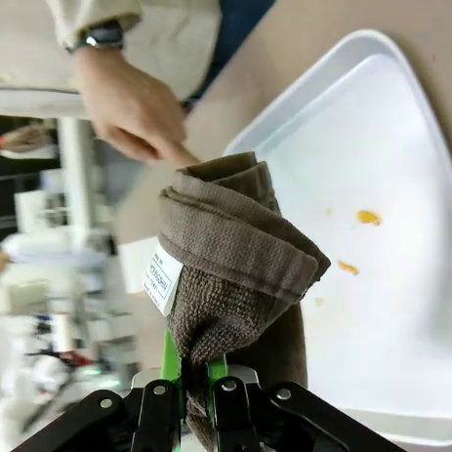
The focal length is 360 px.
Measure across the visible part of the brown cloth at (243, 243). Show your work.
Actual size ≈ 8.7 cm
Opposite edges: (234, 155), (257, 372)
Size in pixels = √((257 − 234)² + (372 − 155)²) = 218 px
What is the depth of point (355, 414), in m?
0.312
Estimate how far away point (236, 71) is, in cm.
45.3
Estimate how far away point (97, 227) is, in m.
1.934
